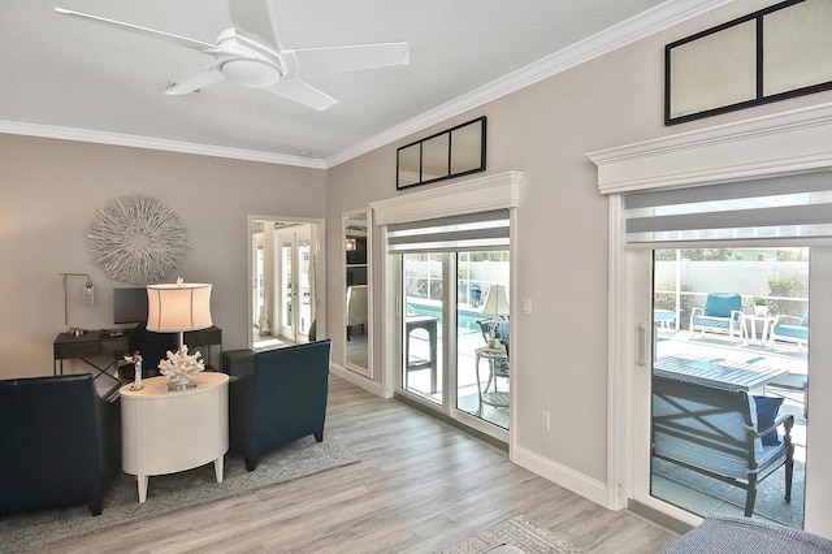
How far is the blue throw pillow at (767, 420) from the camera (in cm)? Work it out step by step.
Edge pixels: (769, 396), (766, 446)
True size ≈ 24.6 cm
Size in pixels = √((769 - 766)² + (446 - 396)²) = 50 px
Focal length ≈ 460 px
Distance from the camera = focal length · true size / size in pixels = 460 · 24.6 / 50 = 226.3 cm
